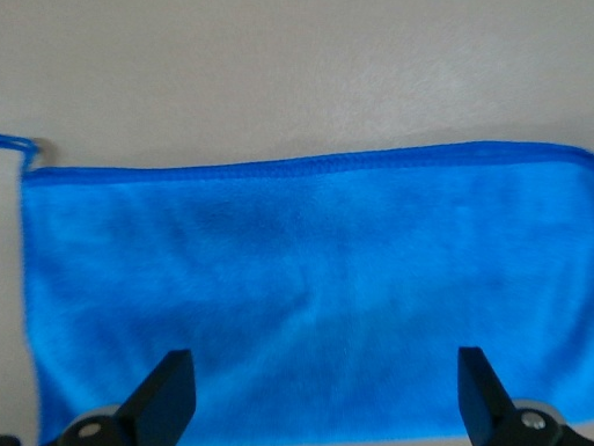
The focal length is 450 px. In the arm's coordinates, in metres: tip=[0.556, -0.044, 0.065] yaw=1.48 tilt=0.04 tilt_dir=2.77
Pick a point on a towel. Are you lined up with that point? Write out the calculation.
Towel: pixel (319, 291)
Going straight down, the gripper lands at: (332, 303)
Gap right in the picture ≈ -0.007 m
Gap up in the picture ≈ 0.006 m
Picture right, in the arm's axes = (cos(yaw), sin(yaw)) = (cos(1.48), sin(1.48)) = (0.091, 0.996)
Picture up, in the arm's axes = (-sin(yaw), cos(yaw)) = (-0.996, 0.091)
Move = gap right × picture right + gap up × picture up = -0.007 × (0.091, 0.996) + 0.006 × (-0.996, 0.091) = (-0.007, -0.006) m
Goal = tip + move = (0.556, -0.044) + (-0.007, -0.006) = (0.549, -0.050) m
Length of the move = √((-0.007)² + (-0.006)²) = 0.009 m
Lined up (within 0.02 m)? 0.009 < 0.02, so yes
